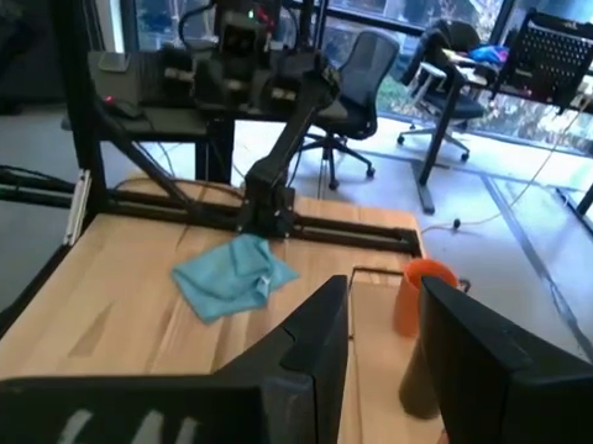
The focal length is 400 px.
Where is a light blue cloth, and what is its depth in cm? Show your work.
Pixel: (234, 278)
Endpoints: (187, 302), (277, 258)
Size in the image = sqrt((277 - 187)^2 + (302 - 258)^2) = 100 px
Actual size: about 20.3 cm
Depth = focal length * actual size / size in the image = 400 * 20.3 / 100 = 81.2 cm
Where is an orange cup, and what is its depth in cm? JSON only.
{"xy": [408, 311], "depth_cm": 56.5}
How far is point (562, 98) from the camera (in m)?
2.36
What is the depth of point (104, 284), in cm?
73.2
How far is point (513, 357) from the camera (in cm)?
6.3
